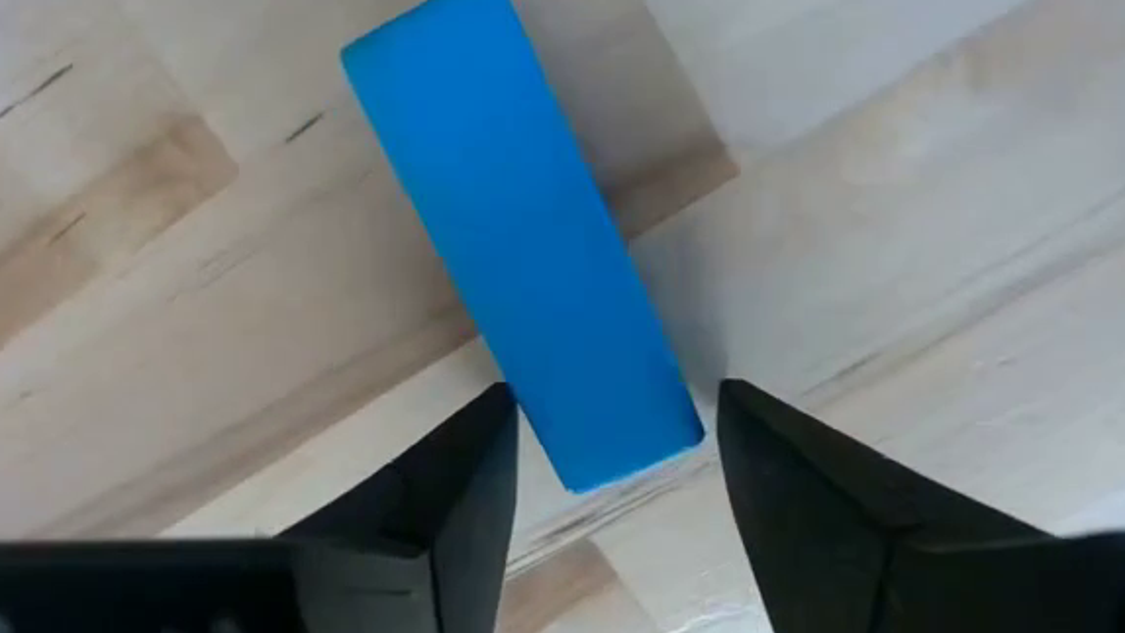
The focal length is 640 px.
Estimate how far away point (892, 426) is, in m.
0.112
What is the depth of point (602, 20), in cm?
9.5
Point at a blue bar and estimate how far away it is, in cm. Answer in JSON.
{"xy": [512, 218], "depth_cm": 8.7}
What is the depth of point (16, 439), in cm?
11.2
